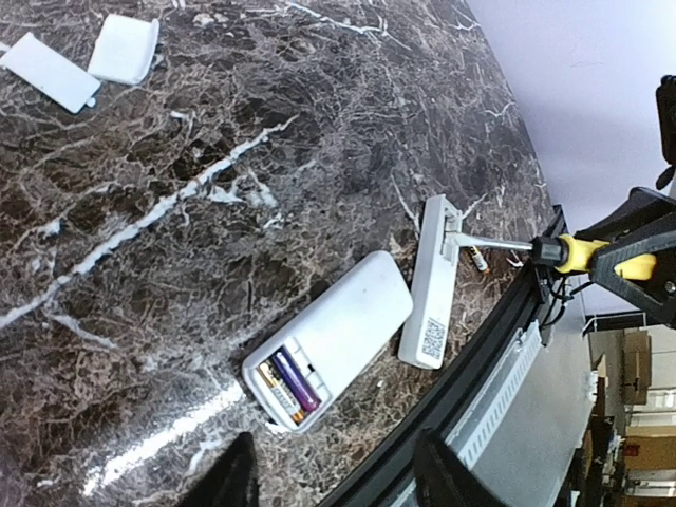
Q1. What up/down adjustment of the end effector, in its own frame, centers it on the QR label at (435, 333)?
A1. 78 mm down.

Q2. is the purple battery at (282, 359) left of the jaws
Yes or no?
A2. Yes.

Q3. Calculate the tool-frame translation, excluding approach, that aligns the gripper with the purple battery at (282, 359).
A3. 28 mm left, then 41 mm down.

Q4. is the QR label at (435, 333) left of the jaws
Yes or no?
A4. No.

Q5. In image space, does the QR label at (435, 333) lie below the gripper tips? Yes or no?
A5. No.

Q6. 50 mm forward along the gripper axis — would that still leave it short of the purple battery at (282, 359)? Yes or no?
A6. Yes.

